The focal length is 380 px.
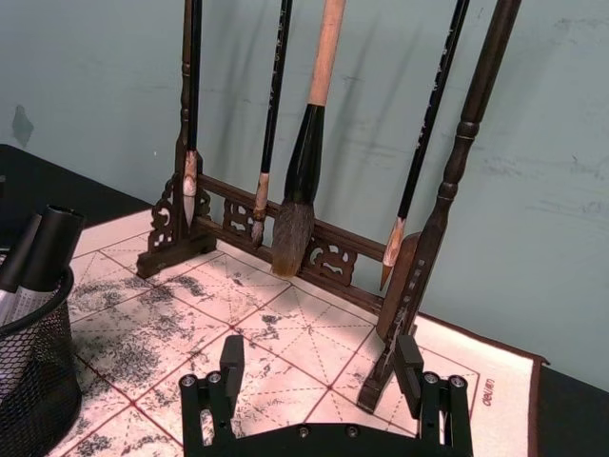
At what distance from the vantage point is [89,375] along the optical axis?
0.269 meters

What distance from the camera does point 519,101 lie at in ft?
1.050

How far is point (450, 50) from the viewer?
0.742 feet

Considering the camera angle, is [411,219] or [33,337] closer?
[33,337]

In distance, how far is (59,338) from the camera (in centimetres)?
20.9

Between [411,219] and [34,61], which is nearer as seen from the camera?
[411,219]

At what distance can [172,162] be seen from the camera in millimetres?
521

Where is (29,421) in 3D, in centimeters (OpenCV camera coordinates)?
(-15.1, 10.5, 20.2)

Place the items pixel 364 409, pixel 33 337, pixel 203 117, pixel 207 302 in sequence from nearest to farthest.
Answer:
pixel 33 337 → pixel 364 409 → pixel 207 302 → pixel 203 117

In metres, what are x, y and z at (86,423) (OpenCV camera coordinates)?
(-0.141, 0.124, 0.237)

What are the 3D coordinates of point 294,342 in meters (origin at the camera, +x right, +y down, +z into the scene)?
(-0.010, 0.101, 0.334)

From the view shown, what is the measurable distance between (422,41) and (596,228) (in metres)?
0.224

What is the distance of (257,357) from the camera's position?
310 millimetres

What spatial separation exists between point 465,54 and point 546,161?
0.118m

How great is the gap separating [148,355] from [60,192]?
362 mm

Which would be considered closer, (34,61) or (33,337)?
(33,337)

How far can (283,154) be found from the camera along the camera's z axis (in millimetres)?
461

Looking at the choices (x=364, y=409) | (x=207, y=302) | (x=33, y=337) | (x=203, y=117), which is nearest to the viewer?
(x=33, y=337)

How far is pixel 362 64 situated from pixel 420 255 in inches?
8.56

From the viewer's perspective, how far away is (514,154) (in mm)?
332

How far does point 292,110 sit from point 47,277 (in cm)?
31.2

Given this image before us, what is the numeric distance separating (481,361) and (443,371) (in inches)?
1.75

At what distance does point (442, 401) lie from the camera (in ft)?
0.462
